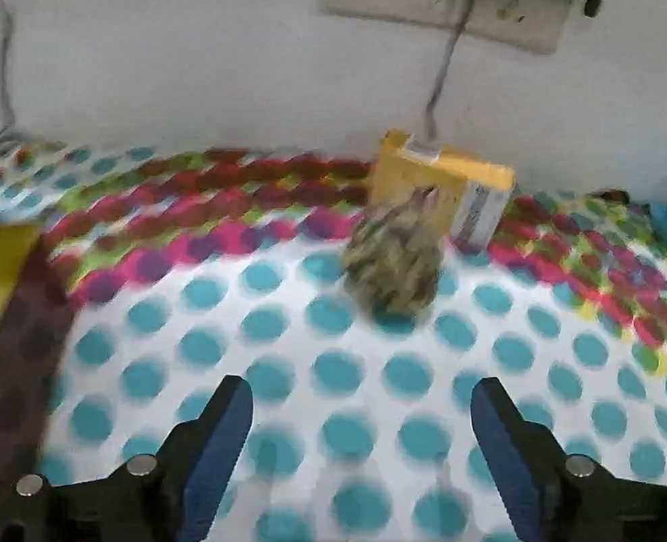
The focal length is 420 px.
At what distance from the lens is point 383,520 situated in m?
0.149

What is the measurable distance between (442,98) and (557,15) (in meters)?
0.112

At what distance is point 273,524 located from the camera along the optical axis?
0.144m

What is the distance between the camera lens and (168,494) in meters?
0.067

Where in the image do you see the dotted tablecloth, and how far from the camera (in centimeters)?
(368, 412), 18.4 centimeters

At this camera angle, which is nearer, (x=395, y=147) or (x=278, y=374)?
(x=278, y=374)

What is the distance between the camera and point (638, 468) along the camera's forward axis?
0.521ft

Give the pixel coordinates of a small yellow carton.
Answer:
(445, 192)

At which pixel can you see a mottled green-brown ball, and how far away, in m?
(393, 265), 0.192 m

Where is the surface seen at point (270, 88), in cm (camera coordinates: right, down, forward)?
(-4.9, -13.8, 28.9)

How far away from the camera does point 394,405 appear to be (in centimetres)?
18.7

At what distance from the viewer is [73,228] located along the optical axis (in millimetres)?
249

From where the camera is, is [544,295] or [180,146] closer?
[544,295]

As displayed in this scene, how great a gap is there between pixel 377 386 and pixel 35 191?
1.005ft

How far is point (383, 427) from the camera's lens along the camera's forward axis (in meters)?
0.179

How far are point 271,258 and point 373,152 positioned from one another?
13.8 centimetres

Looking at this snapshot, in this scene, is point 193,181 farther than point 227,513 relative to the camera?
Yes

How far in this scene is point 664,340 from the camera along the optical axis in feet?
0.717

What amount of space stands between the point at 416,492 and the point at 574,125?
0.302m

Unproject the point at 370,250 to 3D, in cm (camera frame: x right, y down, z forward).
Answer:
(1.8, -1.0, 19.9)
